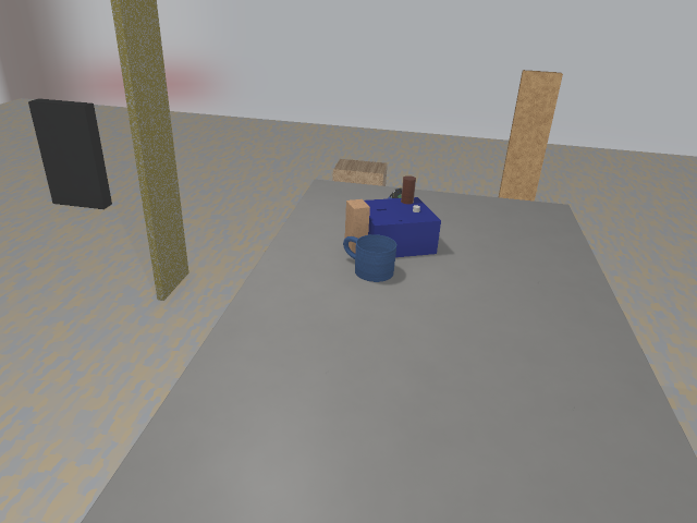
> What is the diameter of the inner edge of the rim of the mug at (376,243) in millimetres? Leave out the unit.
69
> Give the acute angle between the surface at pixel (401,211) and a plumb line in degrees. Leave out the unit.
90
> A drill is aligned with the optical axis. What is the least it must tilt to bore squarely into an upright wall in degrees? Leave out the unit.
29
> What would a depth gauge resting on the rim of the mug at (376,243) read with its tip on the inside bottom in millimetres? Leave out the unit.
54
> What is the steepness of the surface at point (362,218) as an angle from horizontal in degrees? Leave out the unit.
90
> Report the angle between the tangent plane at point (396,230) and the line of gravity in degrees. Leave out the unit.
0
